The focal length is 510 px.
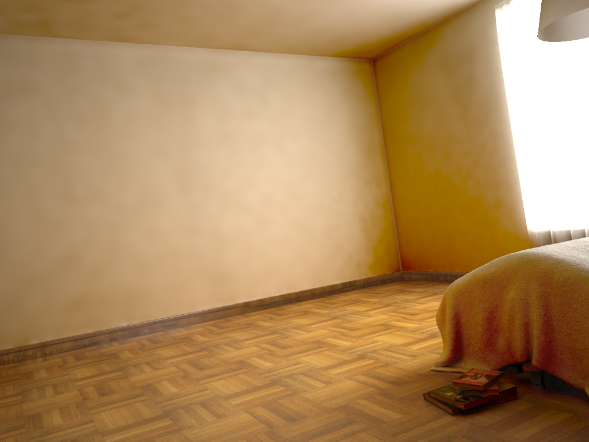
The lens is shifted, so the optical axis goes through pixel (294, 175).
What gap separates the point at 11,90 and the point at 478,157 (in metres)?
3.91

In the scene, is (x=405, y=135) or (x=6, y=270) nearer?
(x=6, y=270)

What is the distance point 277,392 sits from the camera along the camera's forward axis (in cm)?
227

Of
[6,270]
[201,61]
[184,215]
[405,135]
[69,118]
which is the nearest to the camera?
[6,270]

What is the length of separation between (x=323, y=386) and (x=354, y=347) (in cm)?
65

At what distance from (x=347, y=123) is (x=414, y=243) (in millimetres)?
1451

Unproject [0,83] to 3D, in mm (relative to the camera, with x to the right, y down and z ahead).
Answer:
(-2257, -702, 3898)

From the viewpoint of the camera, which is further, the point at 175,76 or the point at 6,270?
the point at 175,76

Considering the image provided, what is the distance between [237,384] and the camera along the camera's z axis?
2466mm

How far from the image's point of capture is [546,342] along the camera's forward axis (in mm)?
1894

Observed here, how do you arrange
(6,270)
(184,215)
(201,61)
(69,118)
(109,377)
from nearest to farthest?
1. (109,377)
2. (6,270)
3. (69,118)
4. (184,215)
5. (201,61)

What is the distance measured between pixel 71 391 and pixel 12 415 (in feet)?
1.08

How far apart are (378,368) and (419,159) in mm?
3079

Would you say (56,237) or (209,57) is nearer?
(56,237)

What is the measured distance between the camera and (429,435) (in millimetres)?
1645

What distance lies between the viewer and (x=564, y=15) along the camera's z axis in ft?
6.57

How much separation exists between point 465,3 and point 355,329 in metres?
2.98

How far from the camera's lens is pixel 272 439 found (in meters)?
1.76

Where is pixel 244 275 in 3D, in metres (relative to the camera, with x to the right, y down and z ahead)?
(-0.45, 0.91, 4.64)

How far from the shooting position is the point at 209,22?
421 centimetres

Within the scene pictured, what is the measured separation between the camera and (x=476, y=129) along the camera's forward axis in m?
4.55

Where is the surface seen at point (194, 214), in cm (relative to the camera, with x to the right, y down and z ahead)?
(-88, 35, 449)

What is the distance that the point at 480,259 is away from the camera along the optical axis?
15.1 ft
